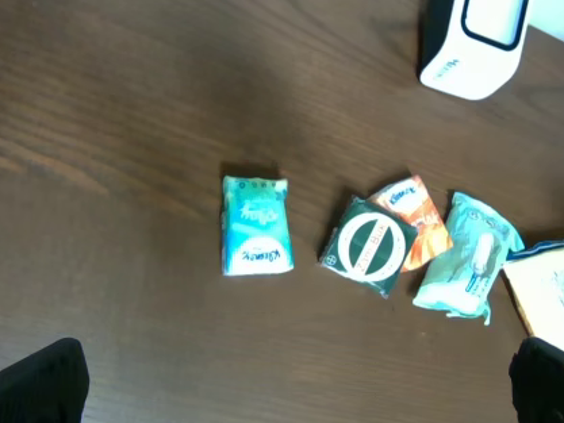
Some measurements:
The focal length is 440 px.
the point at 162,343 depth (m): 0.326
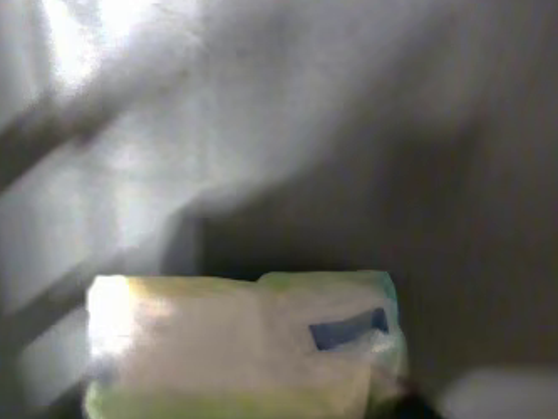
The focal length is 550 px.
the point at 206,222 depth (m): 0.092
